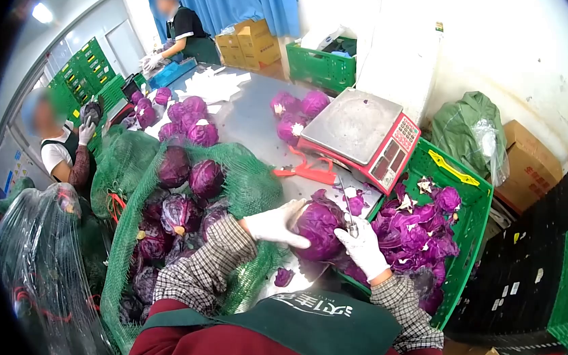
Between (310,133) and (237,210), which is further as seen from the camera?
(310,133)

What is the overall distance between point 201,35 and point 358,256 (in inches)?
74.36

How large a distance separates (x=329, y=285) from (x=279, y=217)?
0.196 meters

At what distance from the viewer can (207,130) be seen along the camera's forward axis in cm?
73.3

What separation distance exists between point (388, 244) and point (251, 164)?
424 millimetres

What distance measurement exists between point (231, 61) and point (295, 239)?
7.939ft

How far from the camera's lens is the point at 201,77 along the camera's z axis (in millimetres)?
1166

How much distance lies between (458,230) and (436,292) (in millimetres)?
310

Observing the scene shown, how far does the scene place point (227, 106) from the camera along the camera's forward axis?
3.180ft

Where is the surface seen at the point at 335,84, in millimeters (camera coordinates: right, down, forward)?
(355, -665, 1350)

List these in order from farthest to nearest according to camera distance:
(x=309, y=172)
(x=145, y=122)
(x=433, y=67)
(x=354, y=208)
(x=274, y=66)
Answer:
(x=274, y=66) > (x=145, y=122) > (x=433, y=67) > (x=309, y=172) > (x=354, y=208)

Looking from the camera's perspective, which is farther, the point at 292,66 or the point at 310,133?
the point at 292,66

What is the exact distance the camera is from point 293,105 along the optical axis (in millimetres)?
751

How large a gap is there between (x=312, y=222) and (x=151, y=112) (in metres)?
1.165

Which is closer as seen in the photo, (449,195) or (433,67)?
(449,195)

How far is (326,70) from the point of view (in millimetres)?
1314

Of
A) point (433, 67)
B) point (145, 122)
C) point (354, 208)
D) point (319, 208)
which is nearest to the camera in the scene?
point (319, 208)

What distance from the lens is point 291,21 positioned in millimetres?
1553

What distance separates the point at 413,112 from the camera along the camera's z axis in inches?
41.53

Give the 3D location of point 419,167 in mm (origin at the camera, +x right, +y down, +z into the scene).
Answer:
(601, -48, 785)

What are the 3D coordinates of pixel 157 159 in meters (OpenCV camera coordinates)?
(-0.389, -0.055, 0.547)

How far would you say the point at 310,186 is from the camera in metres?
0.621

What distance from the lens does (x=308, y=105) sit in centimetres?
71.4
